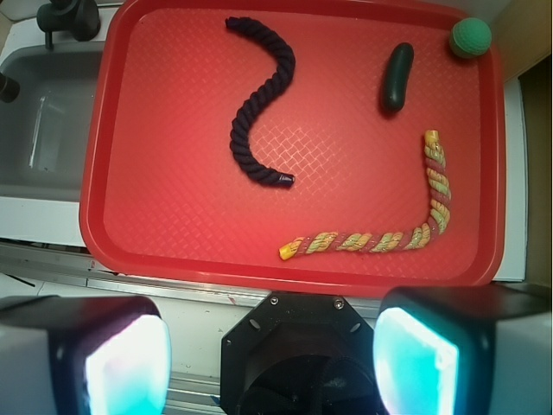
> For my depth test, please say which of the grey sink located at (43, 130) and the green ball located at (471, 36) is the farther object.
grey sink
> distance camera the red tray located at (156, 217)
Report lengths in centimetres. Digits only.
28.0
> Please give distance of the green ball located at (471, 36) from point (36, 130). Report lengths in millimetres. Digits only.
469
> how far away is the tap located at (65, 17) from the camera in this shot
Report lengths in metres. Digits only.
0.278
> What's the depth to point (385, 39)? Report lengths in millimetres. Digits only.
285
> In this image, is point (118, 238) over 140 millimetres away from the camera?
Yes
